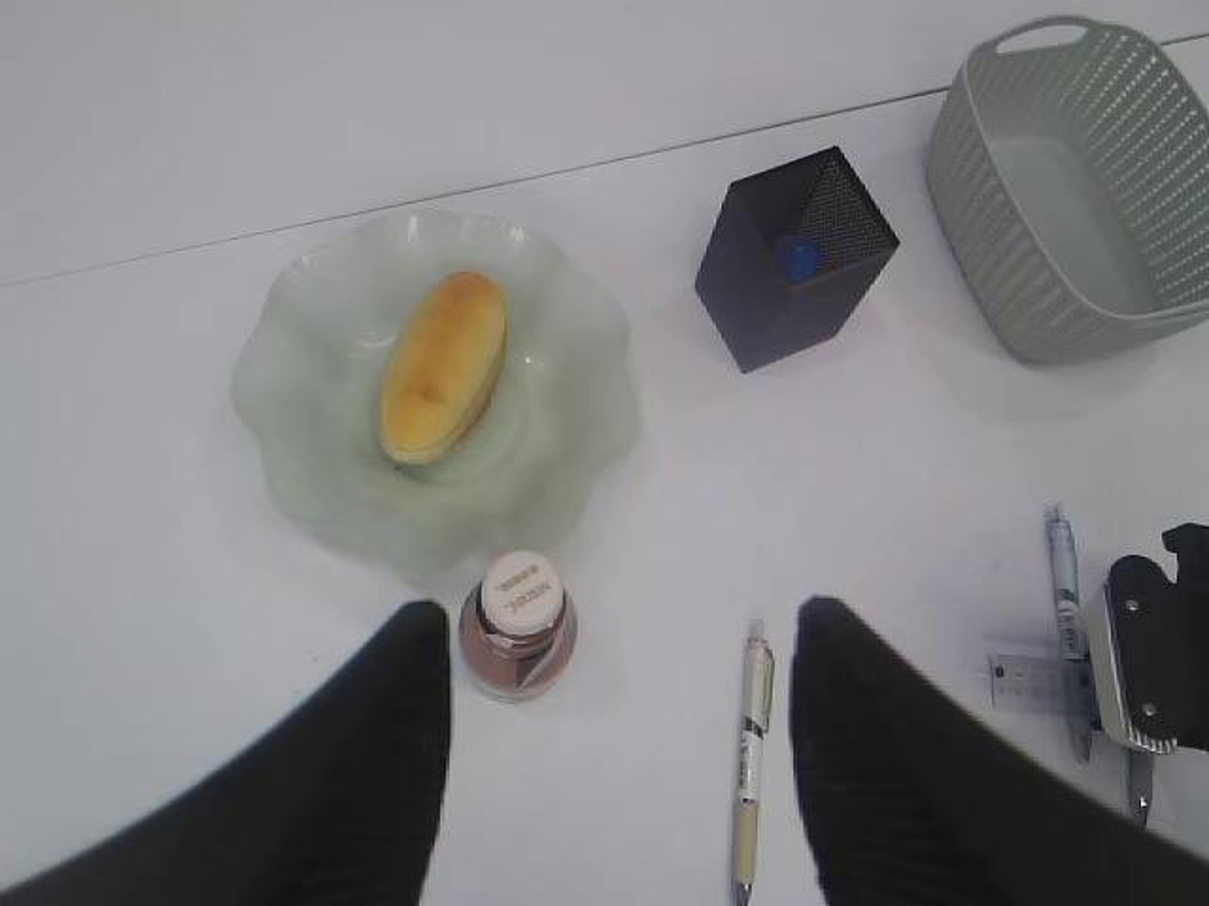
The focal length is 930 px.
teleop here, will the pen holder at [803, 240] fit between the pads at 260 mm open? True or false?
true
